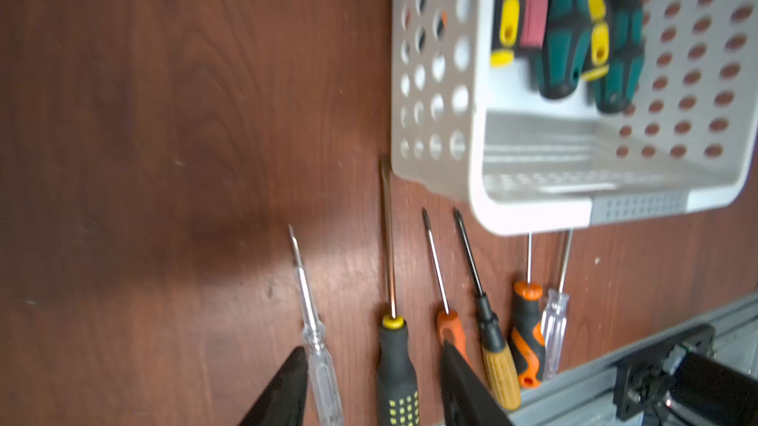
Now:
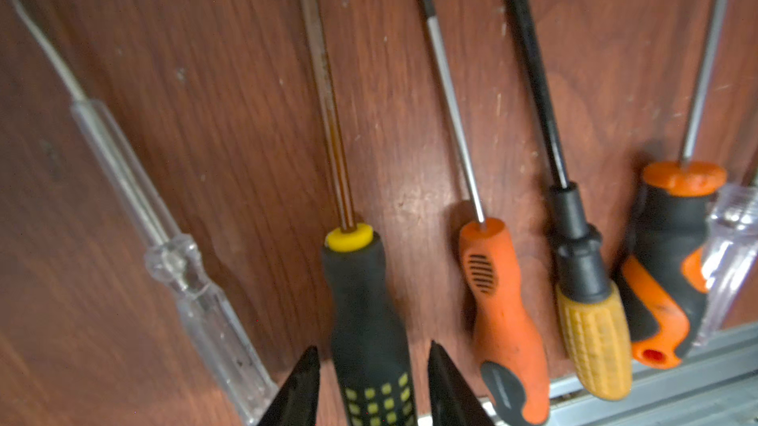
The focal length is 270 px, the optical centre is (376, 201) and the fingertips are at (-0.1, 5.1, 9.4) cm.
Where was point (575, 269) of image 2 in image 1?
[488, 334]
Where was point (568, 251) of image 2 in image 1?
[485, 326]
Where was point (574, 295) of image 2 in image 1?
[489, 348]
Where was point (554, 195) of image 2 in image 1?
[477, 299]
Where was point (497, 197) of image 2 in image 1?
[452, 299]
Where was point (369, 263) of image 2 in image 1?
[401, 335]
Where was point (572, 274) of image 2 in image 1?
[487, 337]
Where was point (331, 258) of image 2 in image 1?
[385, 332]
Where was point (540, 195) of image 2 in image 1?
[471, 297]
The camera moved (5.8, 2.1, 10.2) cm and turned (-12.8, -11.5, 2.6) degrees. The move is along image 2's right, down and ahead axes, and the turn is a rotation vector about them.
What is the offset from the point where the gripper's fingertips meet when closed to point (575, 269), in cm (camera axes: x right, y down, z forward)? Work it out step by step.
Same point in image 1: (488, 334)
Lens distortion: small
Corrected for the turn = (488, 334) rotated by (12.8, 11.5, -2.6) degrees = (551, 269)
Parallax in x = 551 - 575 = -24 px
Pixels from centre = 551 - 376 = 175 px
Depth = (focal length * move right - pixels from centre * move ahead) / parallax = (270 * 5.8 - 175 * 10.2) / (-24) = (1566 - 1785) / (-24) = -219 / (-24) = 9.1 cm
Right of the camera ~ 6.8 cm
Down from the camera ~ 2.1 cm
Offset = (right, down, depth) - fingertips = (6.8, 2.1, 9.1) - (-0.1, 5.1, 9.4) = (6.9, -3.0, -0.3) cm
Between the fingers? no
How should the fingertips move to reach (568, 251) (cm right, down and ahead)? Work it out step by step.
Same point in image 1: (485, 326)
Lens distortion: small
Corrected for the turn = (485, 326) rotated by (12.8, 11.5, -2.6) degrees = (548, 261)
Parallax in x = 548 - 568 = -20 px
Pixels from centre = 548 - 376 = 172 px
Depth = (focal length * move right - pixels from centre * move ahead) / parallax = (270 * 5.8 - 172 * 10.2) / (-20) = (1566 - 1754.4) / (-20) = -188.4 / (-20) = 9.4 cm
Right of the camera = (x - centre x) * depth / focal length = (568 - 376) * 9.4 / 270 = 6.7 cm
Down from the camera = (y - centre y) * depth / focal length = (251 - 201) * 9.4 / 270 = 1.7 cm
Offset = (right, down, depth) - fingertips = (6.7, 1.7, 9.4) - (-0.1, 5.1, 9.4) = (6.8, -3.4, 0.0) cm
Between the fingers? no
